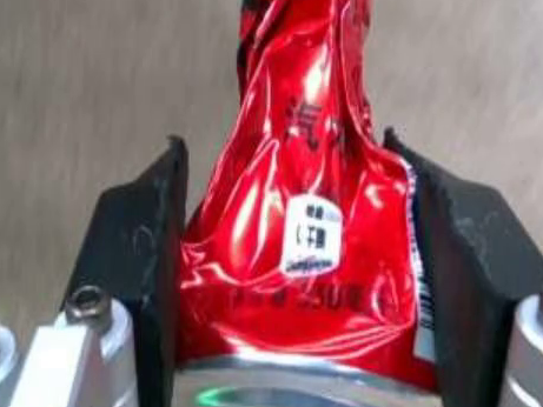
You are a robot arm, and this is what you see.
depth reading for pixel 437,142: 50.7 cm.
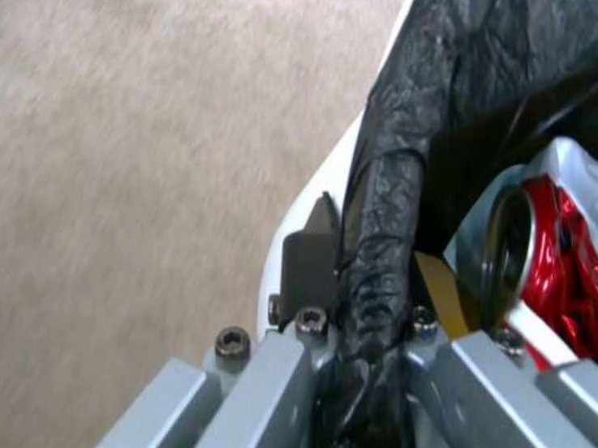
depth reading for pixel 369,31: 73.2 cm.
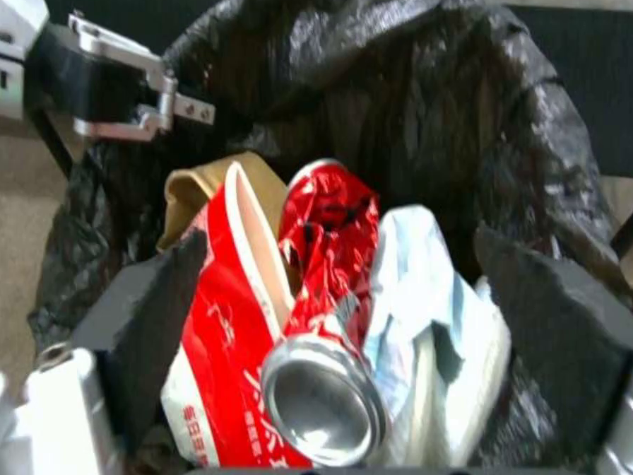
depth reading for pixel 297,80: 23.6 cm.
